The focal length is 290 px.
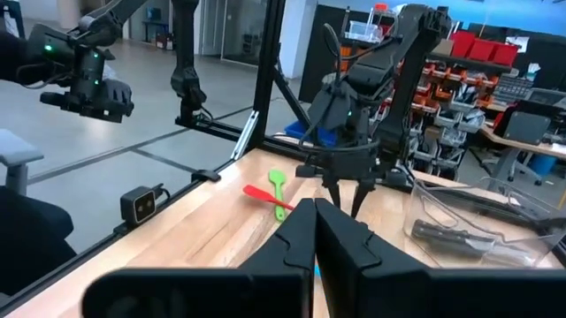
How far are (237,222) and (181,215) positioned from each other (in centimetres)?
9.8

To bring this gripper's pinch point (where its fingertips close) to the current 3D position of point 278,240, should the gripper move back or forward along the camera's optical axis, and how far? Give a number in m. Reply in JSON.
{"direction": "back", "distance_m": 0.039}

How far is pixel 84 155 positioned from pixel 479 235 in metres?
2.54

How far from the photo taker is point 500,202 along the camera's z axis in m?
0.72

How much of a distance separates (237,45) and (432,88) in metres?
4.35

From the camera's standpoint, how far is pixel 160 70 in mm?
5305

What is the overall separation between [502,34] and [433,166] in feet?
8.72

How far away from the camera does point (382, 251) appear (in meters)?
0.06

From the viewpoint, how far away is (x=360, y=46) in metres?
2.48

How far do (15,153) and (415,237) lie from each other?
3.555 ft

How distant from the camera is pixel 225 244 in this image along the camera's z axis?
1.479 feet

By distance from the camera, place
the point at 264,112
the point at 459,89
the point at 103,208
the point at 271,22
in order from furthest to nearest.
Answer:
the point at 459,89 → the point at 103,208 → the point at 264,112 → the point at 271,22

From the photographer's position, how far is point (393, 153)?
71.7 centimetres

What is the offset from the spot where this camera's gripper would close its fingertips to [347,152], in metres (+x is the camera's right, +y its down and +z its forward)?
(0.083, -0.030, 0.315)

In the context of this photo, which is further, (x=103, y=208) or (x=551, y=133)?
(x=551, y=133)

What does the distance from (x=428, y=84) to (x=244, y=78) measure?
12.436ft

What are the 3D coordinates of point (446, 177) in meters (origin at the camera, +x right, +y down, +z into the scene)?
(1.264, 0.139, 2.210)

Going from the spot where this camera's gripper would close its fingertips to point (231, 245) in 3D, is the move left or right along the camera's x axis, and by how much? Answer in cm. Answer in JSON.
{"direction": "left", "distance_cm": 9.5}

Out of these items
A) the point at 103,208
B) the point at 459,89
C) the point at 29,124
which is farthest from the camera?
the point at 29,124

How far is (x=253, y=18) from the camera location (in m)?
5.36

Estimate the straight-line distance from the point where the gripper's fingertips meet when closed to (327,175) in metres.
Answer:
0.36

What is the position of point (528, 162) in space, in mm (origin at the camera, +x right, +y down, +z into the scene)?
(3126, 24, 3604)

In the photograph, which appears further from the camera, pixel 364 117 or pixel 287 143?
pixel 287 143

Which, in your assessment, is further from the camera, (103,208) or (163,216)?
(103,208)

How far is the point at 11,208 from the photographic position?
2.177 ft

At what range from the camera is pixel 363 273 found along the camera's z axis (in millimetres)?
56

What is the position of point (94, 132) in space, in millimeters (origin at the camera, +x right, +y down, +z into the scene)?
(-1746, -251, 2592)
